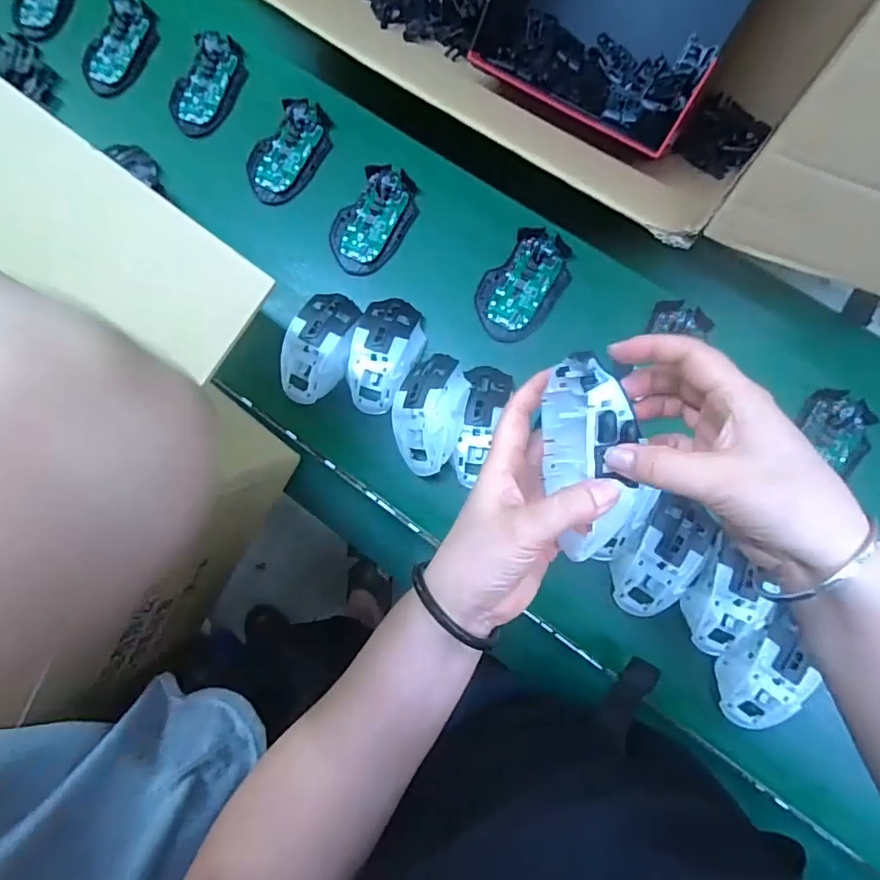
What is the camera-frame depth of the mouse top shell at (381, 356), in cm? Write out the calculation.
Edges: (411, 305), (353, 403)
Physical span across the view ≈ 11.5 cm
Apparent span = √((411 - 353)² + (403 - 305)²) = 114 px
Focal length ≈ 540 px
Distance from the camera = focal length · physical span / apparent span = 540 · 11.5 / 114 = 54.5 cm
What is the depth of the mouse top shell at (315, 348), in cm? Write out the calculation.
Edges: (332, 293), (302, 405)
Physical span across the view ≈ 11.8 cm
Apparent span = √((332 - 302)² + (405 - 293)²) = 116 px
Distance from the camera = focal length · physical span / apparent span = 540 · 11.8 / 116 = 54.9 cm
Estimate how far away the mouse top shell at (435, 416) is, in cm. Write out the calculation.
Edges: (442, 353), (414, 474)
Physical span across the view ≈ 11.8 cm
Apparent span = √((442 - 414)² + (474 - 353)²) = 124 px
Distance from the camera = focal length · physical span / apparent span = 540 · 11.8 / 124 = 51.4 cm
